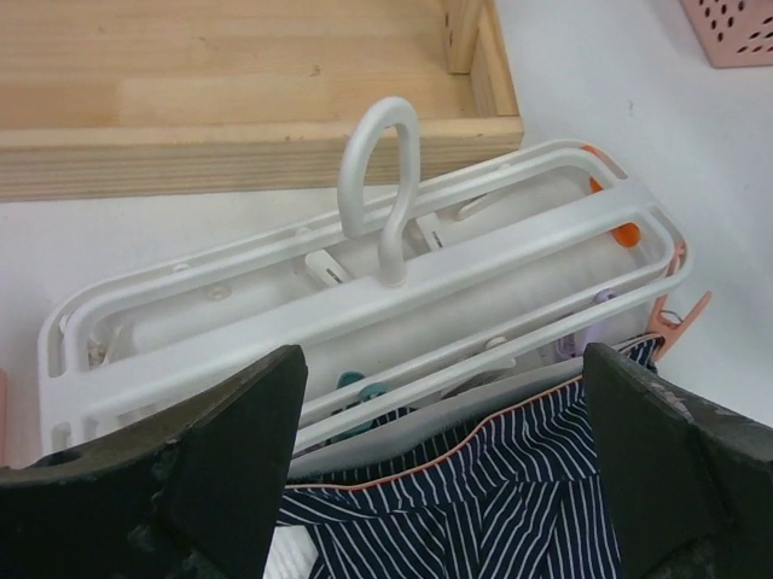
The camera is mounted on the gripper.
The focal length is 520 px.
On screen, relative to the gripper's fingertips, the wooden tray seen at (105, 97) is higher.
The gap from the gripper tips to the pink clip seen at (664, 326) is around 22 centimeters.
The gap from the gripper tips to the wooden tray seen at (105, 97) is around 36 centimeters.
